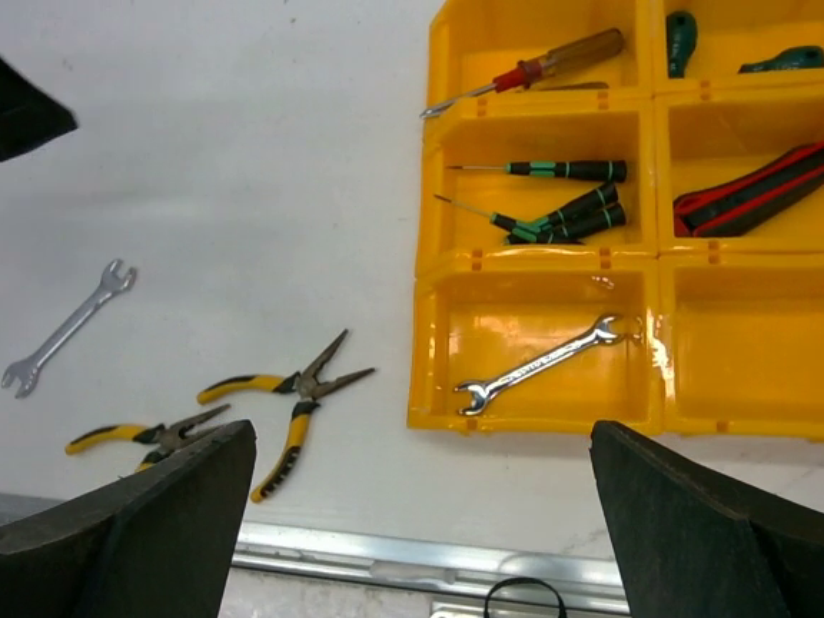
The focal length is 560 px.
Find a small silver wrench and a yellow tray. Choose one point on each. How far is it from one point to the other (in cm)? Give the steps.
Small silver wrench: at (113, 285), depth ≈ 54.3 cm
Yellow tray: at (756, 342), depth ≈ 42.4 cm
Gap in the image plane ≈ 55.8 cm
Depth gap = 54.3 − 42.4 = 11.9 cm
Total distance = √(gap in the image plane² + depth gap²) = √(55.8² + 11.9²) = 57.1 cm
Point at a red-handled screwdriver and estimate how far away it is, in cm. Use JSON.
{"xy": [602, 46], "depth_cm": 47.4}
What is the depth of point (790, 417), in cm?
40.9
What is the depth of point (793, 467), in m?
0.406
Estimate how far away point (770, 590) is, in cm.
7.2
